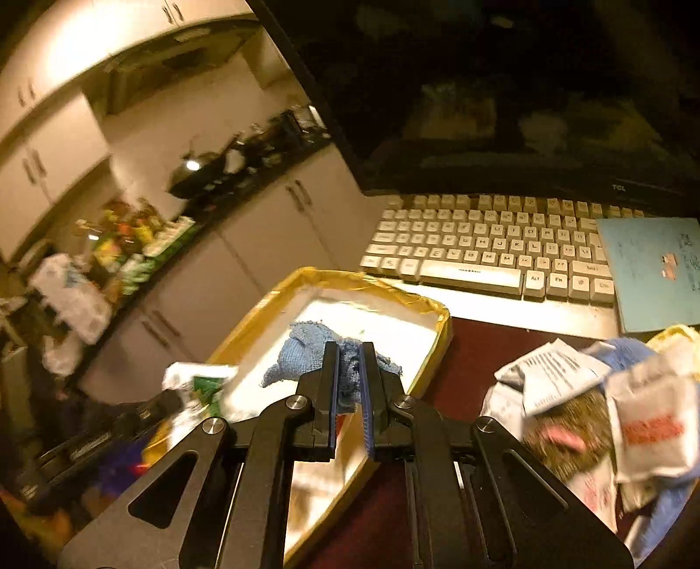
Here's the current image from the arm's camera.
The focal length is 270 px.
Between the blue knitted cloth located at column 306, row 355 and the dark red tabletop located at column 468, row 359, the one more in the foreground is the blue knitted cloth.
Between the sachet located at column 197, row 385 and the white keyboard located at column 486, row 250, the distance is 303 millimeters.
The depth of the white keyboard located at column 486, row 250 is 252 millimeters.
Comparing the sachet located at column 197, row 385 with the spot at pixel column 279, row 225, the nearer to the camera is the sachet located at column 197, row 385.
The spot at pixel column 257, row 148 lies at roughly 1214 millimeters from the camera.
The spot at pixel column 144, row 177 is at a depth of 971 millimeters.
Looking at the spot at pixel column 375, row 202 and the spot at pixel column 549, row 174, the camera sits closer to the spot at pixel column 549, row 174.
The spot at pixel column 337, row 324 lies at roughly 294 millimeters from the camera.
